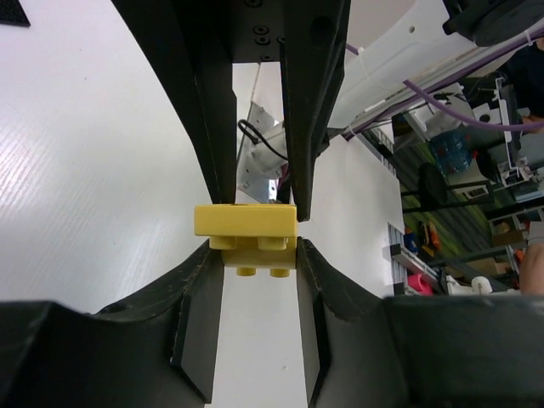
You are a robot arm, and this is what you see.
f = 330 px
Query: closer one? the spot at (64, 49) / the spot at (68, 296)
Tell me briefly.
Result: Should be the spot at (68, 296).
Query: How far away from the viewer does the spot at (269, 195) sit? Tell me briefly.
Result: 57.2 centimetres or so.
Query: From this vantage point, how far off is the spot at (465, 269)? Tell me briefly.
Result: Close to 278.0 centimetres.
Query: I'm trying to figure out if the spot at (326, 366) or the spot at (109, 282) is closer to the camera. Which? Answer in a sentence.
Result: The spot at (326, 366) is the nearer one.
Query: What's the depth of the spot at (407, 68) in this frame? Answer in a sentence.
Result: Its depth is about 38.4 centimetres.
